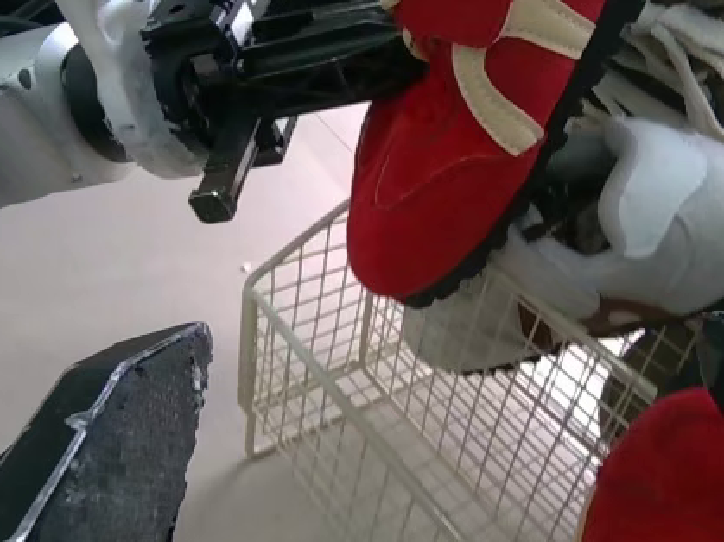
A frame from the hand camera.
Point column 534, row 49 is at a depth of 162 millimeters.
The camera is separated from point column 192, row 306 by 408 millimeters.
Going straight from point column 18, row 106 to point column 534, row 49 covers 181 millimeters.
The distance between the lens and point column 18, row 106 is 241 millimeters.
